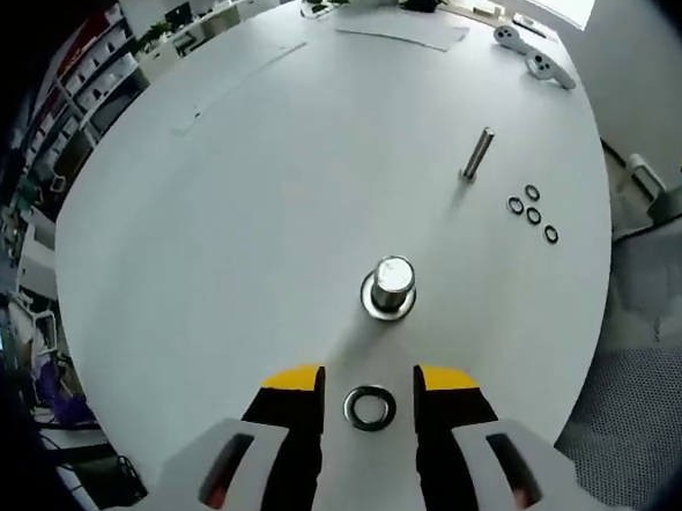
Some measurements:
What is the direct line distance between the washer at (x=370, y=407) and the spot at pixel (x=434, y=87)?

14.0 inches

i need the depth for the washer at (x=370, y=407)

5.7 inches

Work out whether the spot at pixel (x=378, y=390) or the worktop at (x=246, y=186) is the more distant one.

The worktop at (x=246, y=186)

Can you see whether the spot at pixel (x=215, y=355) or the spot at pixel (x=434, y=87) is farther from the camera?

The spot at pixel (x=434, y=87)

the depth at the spot at pixel (x=178, y=378)?

6.6 inches

The spot at pixel (x=510, y=289) is how far from the camera?

6.2 inches

